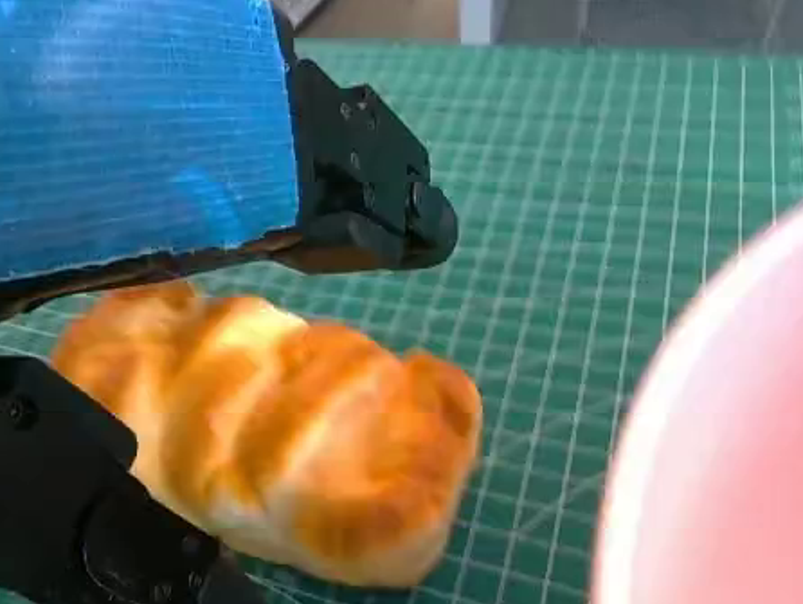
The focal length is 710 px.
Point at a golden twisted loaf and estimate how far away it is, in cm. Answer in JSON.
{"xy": [321, 449], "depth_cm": 14.5}
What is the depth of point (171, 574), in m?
0.098
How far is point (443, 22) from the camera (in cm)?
150.5
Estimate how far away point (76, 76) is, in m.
0.062
